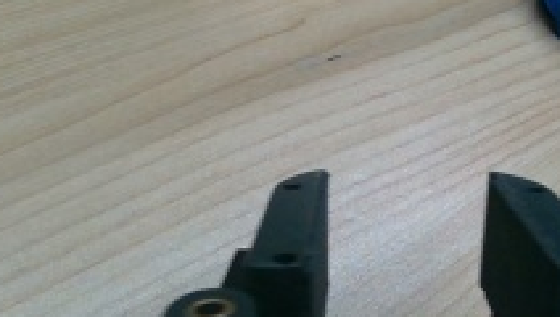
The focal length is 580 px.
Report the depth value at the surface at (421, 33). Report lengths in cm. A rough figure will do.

21

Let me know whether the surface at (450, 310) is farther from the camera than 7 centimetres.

yep

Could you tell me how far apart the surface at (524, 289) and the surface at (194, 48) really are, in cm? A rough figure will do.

14

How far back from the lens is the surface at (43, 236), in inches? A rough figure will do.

6

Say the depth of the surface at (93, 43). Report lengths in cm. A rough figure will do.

19

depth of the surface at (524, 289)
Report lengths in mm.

79

